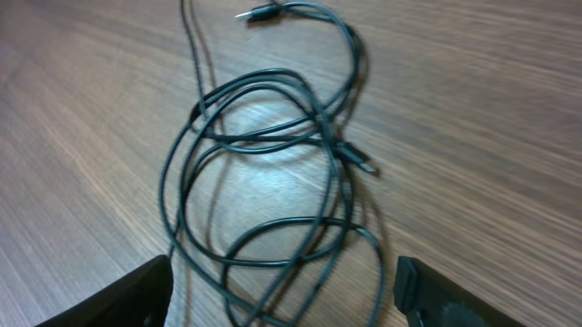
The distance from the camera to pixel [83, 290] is 21.2 cm.
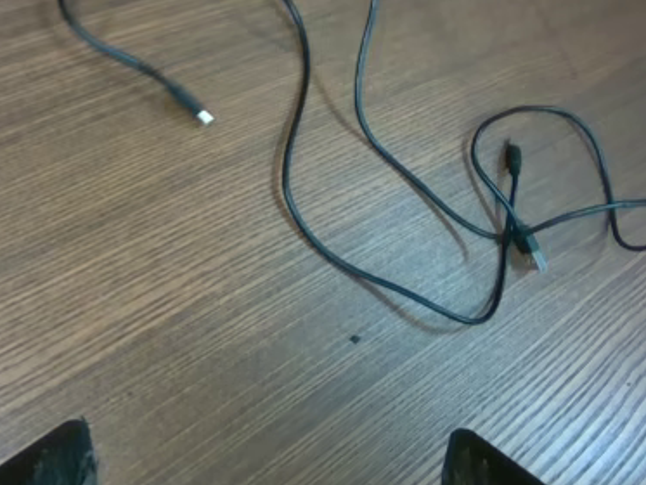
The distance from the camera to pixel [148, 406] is 23.6 cm.
